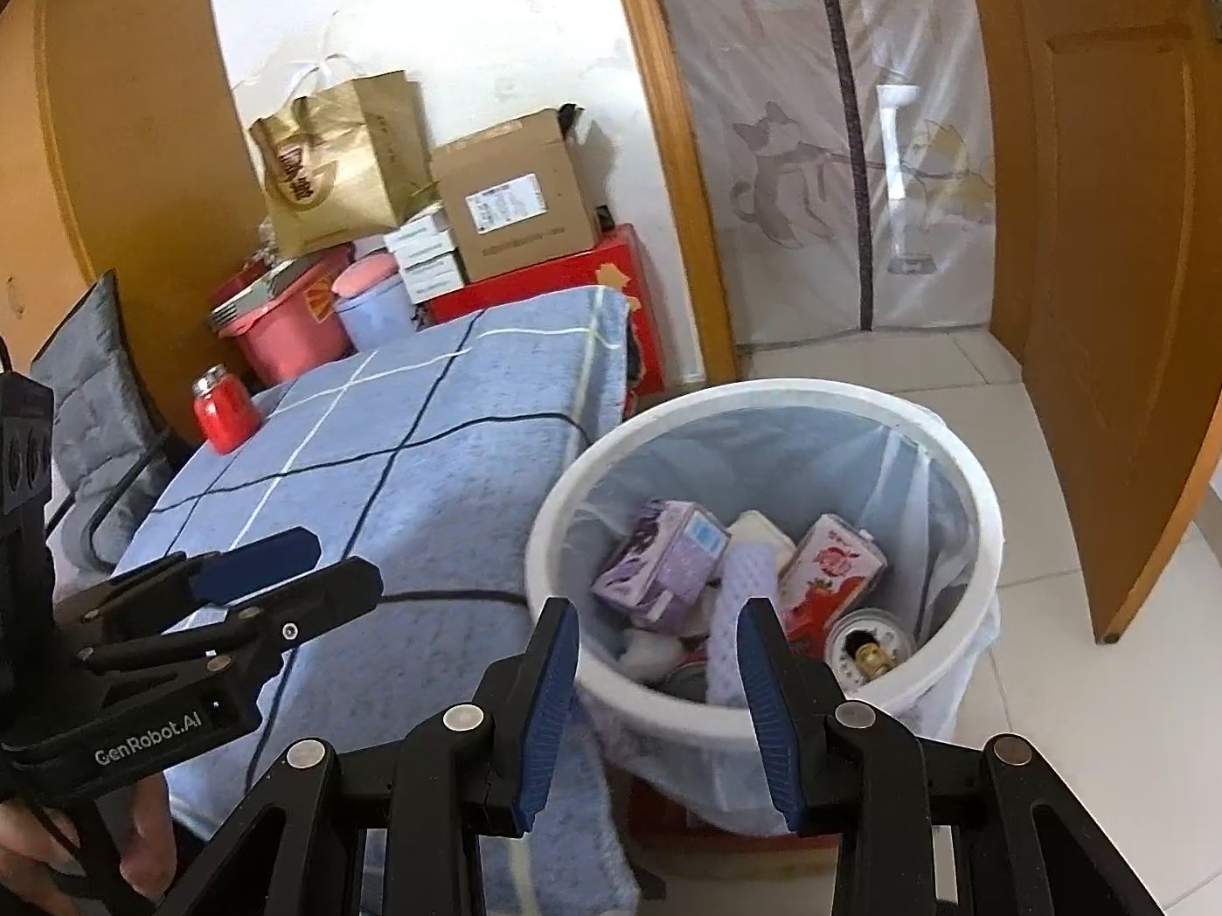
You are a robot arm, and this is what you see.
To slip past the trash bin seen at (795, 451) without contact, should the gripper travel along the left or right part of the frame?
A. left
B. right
A
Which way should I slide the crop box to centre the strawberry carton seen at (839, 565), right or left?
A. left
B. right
B
